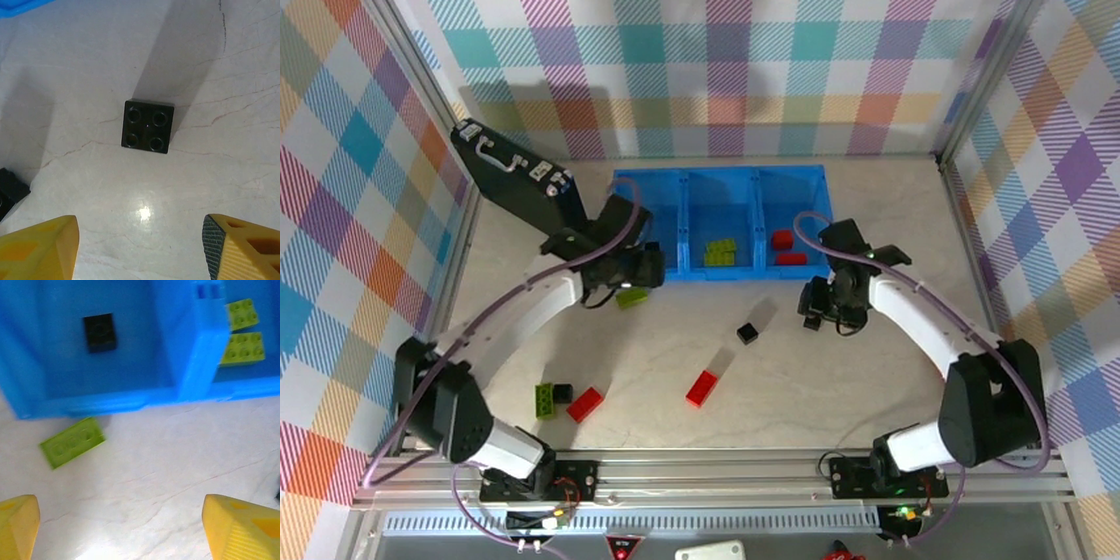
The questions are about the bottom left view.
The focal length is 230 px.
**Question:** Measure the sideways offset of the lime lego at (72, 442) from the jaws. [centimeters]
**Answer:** 4.9 cm to the left.

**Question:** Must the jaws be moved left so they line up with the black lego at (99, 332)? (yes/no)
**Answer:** Yes.

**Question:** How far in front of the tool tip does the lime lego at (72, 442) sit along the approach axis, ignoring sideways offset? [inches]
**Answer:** 5.4 in.

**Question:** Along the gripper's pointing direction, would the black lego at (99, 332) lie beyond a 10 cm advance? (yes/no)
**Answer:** Yes.

